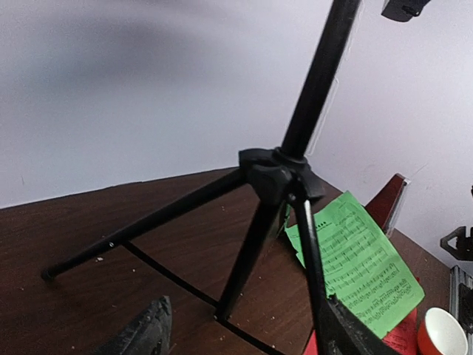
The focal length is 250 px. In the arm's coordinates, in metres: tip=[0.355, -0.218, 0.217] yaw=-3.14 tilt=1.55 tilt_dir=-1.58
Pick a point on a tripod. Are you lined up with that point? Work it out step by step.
Tripod: at (281, 177)
Where the gripper would land if it went straight down: below the picture
Error right in the picture ≈ 0.014 m
Error up in the picture ≈ 0.079 m
Picture right, in the arm's axes = (cos(yaw), sin(yaw)) = (cos(-3.14), sin(-3.14)) = (-1.000, -0.002)
Picture up, in the arm's axes = (-sin(yaw), cos(yaw)) = (0.002, -1.000)
Move = error right × picture right + error up × picture up = 0.014 × (-1.000, -0.002) + 0.079 × (0.002, -1.000) = (-0.014, -0.079) m
Goal = tip + move = (0.355, -0.218) + (-0.014, -0.079) = (0.341, -0.297) m
Length of the move = √((-0.014)² + (-0.079)²) = 0.080 m
Lined up (within 0.02 m)? 0.080 ≥ 0.02, so no
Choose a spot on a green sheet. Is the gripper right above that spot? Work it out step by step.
Green sheet: at (366, 274)
Where the gripper would land if it went straight down: below the picture
Error right in the picture ≈ 0.296 m
Error up in the picture ≈ 0.248 m
Picture right, in the arm's axes = (cos(yaw), sin(yaw)) = (cos(-3.14), sin(-3.14)) = (-1.000, -0.002)
Picture up, in the arm's axes = (-sin(yaw), cos(yaw)) = (0.002, -1.000)
Move = error right × picture right + error up × picture up = 0.296 × (-1.000, -0.002) + 0.248 × (0.002, -1.000) = (-0.296, -0.249) m
Goal = tip + move = (0.355, -0.218) + (-0.296, -0.249) = (0.059, -0.467) m
Length of the move = √((-0.296)² + (-0.249)²) = 0.387 m
Lined up (within 0.02 m)? 0.387 ≥ 0.02, so no
